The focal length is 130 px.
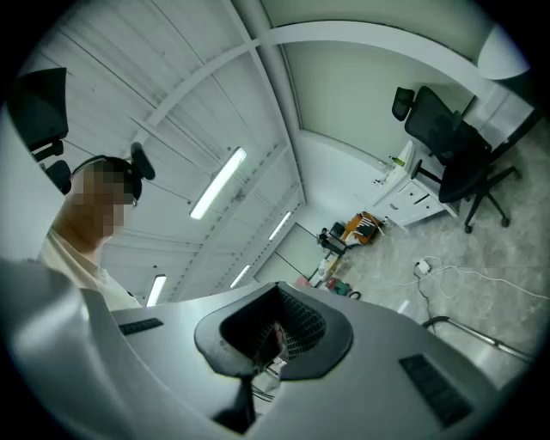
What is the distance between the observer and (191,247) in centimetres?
239.3

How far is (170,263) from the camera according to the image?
83.21 inches

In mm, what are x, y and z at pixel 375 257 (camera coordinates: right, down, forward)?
(1983, 746, 2139)

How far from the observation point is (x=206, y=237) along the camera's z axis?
258.8 centimetres

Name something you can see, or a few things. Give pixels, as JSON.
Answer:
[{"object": "tube", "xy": [481, 338]}]

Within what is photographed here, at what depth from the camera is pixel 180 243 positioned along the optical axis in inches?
83.52

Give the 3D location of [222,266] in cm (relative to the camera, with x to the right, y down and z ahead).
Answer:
(-159.0, 141.5, 361.2)

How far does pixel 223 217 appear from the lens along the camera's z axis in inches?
100.82

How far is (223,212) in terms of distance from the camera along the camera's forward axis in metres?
2.592

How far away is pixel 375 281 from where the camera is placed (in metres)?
1.594

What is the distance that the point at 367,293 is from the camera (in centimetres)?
158.1
